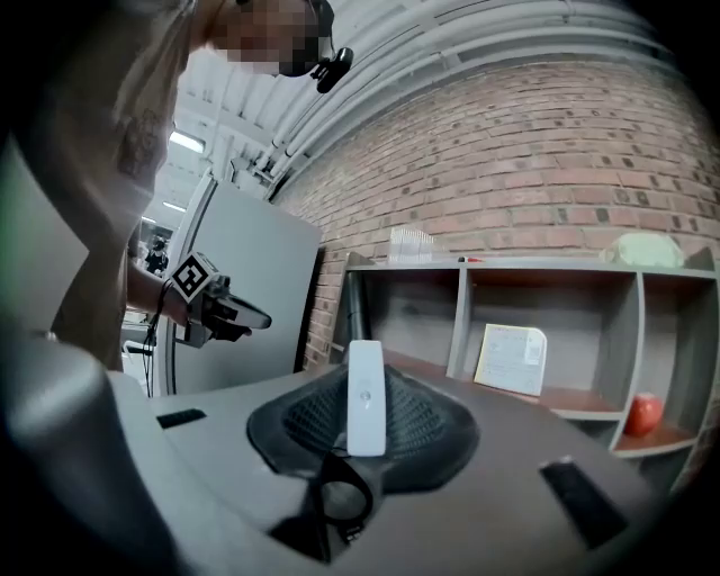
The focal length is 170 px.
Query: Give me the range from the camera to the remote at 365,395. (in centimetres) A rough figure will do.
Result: 9 centimetres
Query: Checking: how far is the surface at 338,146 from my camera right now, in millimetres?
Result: 1197 millimetres
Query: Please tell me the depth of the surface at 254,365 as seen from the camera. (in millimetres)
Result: 577 millimetres
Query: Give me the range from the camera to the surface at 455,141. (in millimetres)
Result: 477 millimetres
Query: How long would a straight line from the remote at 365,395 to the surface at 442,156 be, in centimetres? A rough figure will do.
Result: 73 centimetres
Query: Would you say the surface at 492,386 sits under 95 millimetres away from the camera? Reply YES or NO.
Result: NO
